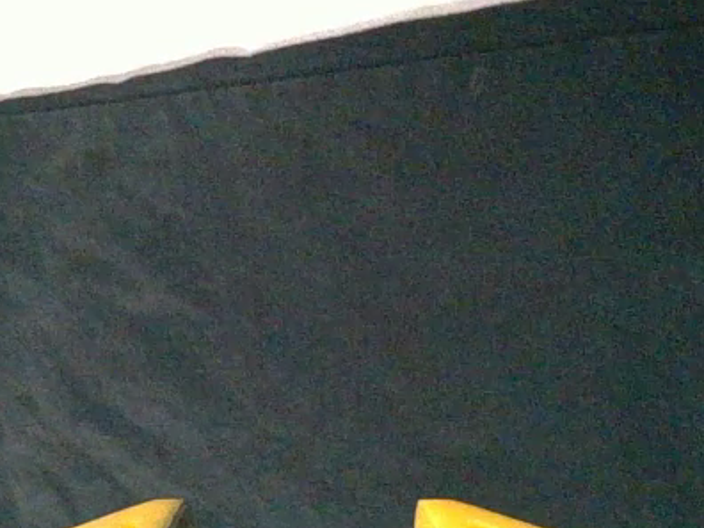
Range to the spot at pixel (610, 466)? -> 6.8 inches
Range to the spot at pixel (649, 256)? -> 6.5 inches
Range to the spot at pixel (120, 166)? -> 9.6 inches
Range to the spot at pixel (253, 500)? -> 8.9 inches
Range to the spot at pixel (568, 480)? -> 7.0 inches
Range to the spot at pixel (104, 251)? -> 9.8 inches
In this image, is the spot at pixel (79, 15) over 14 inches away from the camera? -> no
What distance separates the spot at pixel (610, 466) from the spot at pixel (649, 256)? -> 2.0 inches
